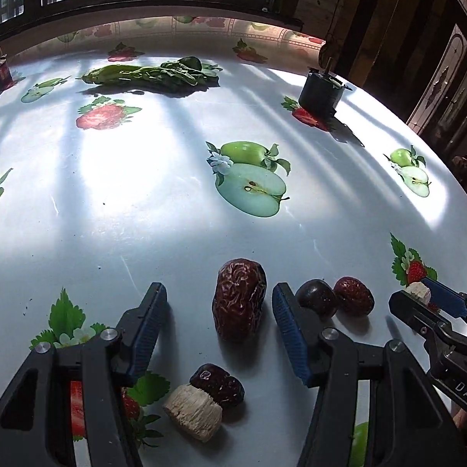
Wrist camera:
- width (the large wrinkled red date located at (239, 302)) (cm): 2.5
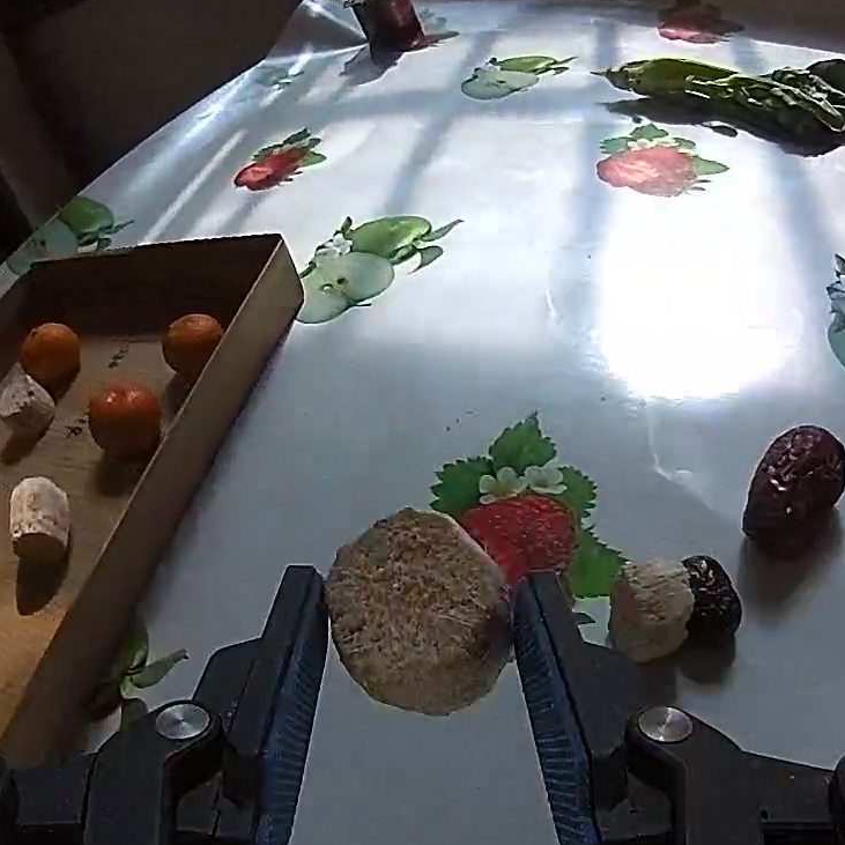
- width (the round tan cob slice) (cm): 2.9
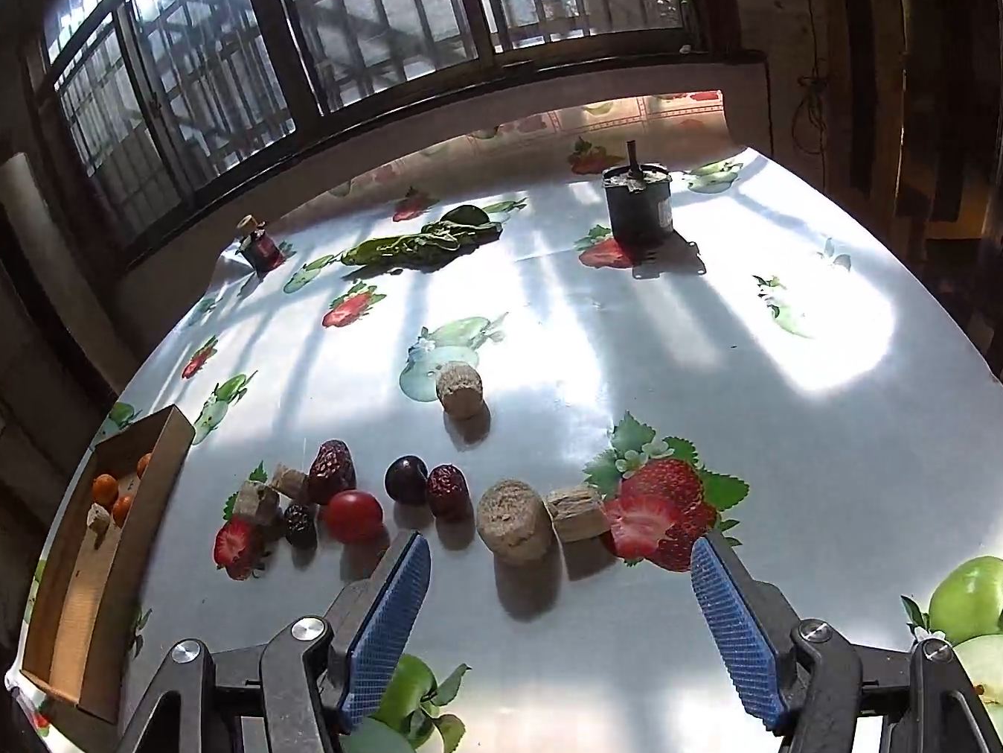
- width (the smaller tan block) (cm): 2.2
